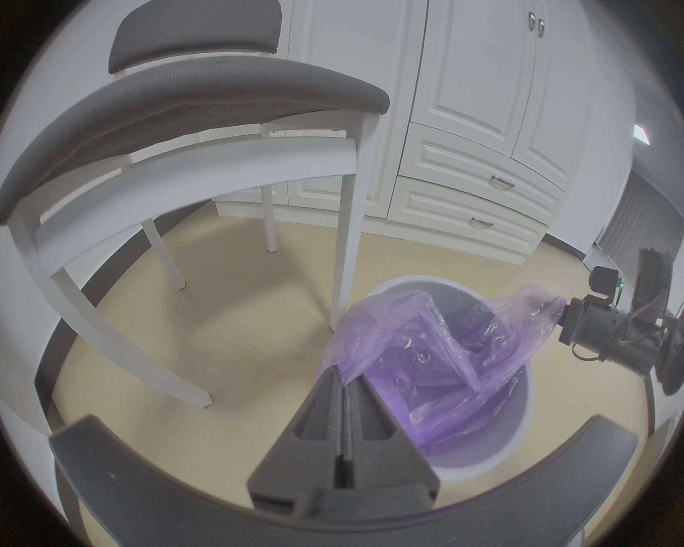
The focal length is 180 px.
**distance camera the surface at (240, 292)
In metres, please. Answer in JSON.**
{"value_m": 0.482}

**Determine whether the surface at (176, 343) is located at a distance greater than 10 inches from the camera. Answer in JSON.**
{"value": true}

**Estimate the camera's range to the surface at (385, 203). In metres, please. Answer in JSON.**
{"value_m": 0.663}

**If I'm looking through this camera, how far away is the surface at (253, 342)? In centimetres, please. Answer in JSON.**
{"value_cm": 38.5}

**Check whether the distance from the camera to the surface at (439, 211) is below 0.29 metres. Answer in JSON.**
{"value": false}

